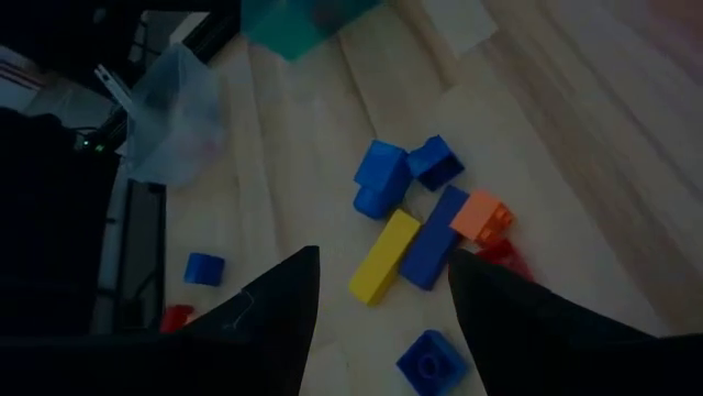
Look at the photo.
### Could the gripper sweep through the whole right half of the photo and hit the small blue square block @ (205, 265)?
no

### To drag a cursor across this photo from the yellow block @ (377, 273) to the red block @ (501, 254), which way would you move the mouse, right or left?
right

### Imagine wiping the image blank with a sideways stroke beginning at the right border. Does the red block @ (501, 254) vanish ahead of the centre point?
yes

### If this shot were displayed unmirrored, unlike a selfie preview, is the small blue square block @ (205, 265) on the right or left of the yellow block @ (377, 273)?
left

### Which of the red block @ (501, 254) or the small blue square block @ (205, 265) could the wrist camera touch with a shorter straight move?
the red block

